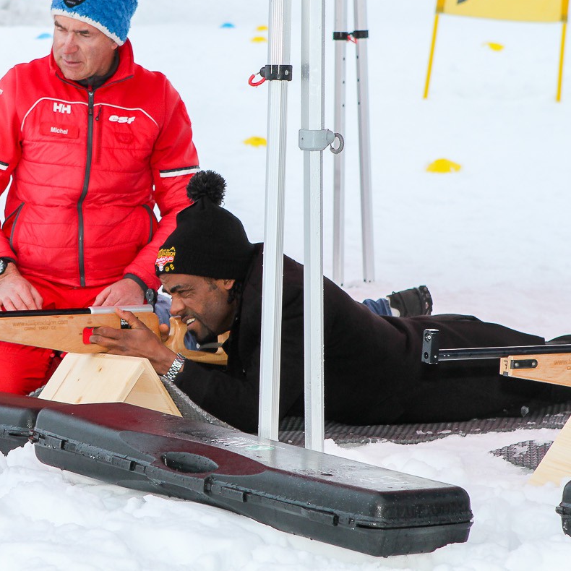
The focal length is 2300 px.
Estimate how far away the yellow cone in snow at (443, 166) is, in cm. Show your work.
Edge pixels: (427, 166), (461, 166)
True size ~ 22.7 cm
Size in pixels = 461 - 427 = 34 px
Depth = focal length * true size / size in pixels = 2300 * 22.7 / 34 = 1535.6 cm
